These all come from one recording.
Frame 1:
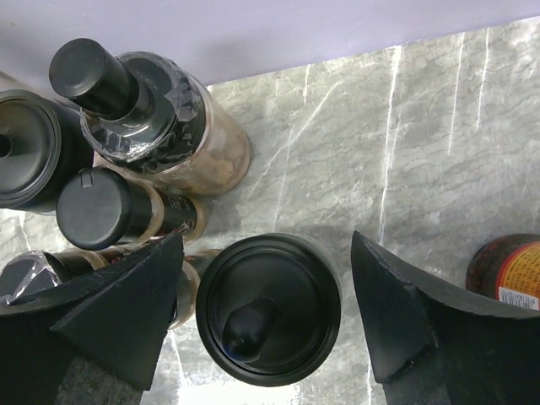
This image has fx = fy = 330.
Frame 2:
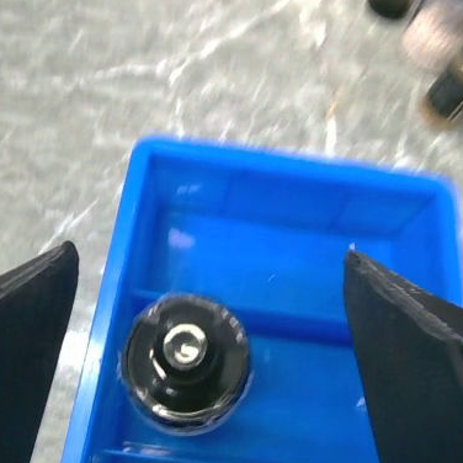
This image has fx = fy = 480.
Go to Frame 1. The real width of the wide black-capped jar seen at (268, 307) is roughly 6.1 cm.
